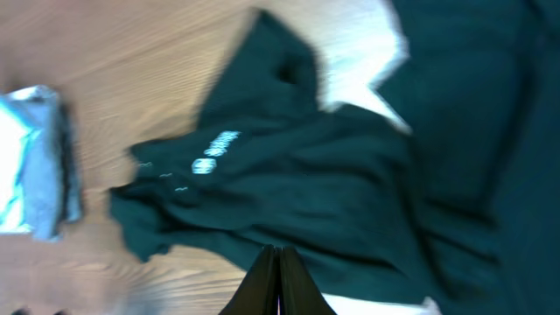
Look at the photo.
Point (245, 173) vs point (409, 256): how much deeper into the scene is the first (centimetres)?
I'd say 7.5 centimeters.

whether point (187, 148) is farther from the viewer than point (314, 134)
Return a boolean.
true

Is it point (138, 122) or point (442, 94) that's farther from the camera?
My answer is point (138, 122).

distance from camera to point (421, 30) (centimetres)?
The depth is 29.3 centimeters.

